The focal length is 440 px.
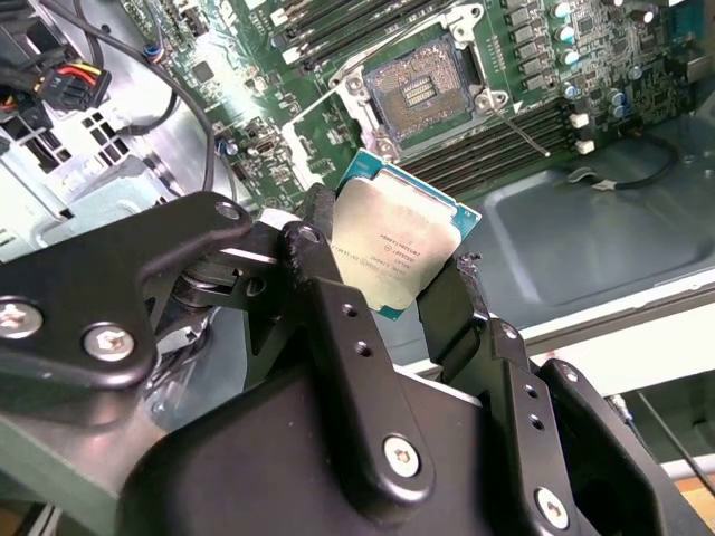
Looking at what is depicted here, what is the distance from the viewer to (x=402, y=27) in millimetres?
266

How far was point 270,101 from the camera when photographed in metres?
0.295

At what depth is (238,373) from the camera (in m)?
0.298

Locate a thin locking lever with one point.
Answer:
(524, 134)

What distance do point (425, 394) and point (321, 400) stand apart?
0.023 metres

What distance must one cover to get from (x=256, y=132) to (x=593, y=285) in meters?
0.233

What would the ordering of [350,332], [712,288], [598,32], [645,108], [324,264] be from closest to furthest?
[350,332] → [324,264] → [712,288] → [598,32] → [645,108]

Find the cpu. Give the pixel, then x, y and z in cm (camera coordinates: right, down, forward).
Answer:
(393,237), at (1.2, -0.9, 14.6)

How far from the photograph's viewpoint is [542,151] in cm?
31.0

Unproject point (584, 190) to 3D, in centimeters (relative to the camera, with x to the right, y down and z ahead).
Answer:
(15.2, -5.0, 29.1)

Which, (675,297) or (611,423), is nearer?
(611,423)

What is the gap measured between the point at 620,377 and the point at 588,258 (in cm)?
6.5

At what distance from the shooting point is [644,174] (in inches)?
10.70

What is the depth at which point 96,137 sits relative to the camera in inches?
11.61

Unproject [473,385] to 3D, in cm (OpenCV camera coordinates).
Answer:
(2.8, 2.9, 10.5)

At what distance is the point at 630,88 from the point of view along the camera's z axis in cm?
28.5

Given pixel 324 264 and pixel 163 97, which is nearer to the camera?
pixel 324 264

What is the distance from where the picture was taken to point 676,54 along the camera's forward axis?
267 millimetres

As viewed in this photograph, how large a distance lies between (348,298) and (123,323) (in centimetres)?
4.1
